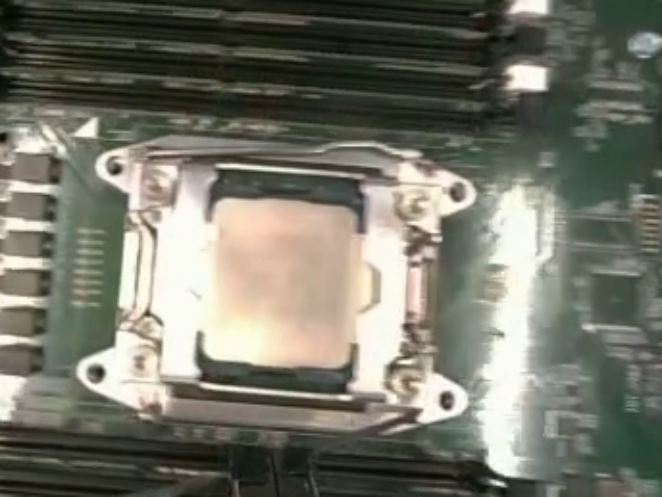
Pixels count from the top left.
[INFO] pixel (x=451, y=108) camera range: 21.6 centimetres.
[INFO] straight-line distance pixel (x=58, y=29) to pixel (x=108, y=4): 1.6 centimetres.
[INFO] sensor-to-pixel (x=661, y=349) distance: 22.4 centimetres.
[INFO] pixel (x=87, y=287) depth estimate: 20.1 centimetres.
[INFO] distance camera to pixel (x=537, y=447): 21.8 centimetres.
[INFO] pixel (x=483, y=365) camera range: 21.6 centimetres.
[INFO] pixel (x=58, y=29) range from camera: 19.8 centimetres.
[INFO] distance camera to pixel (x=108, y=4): 20.2 centimetres.
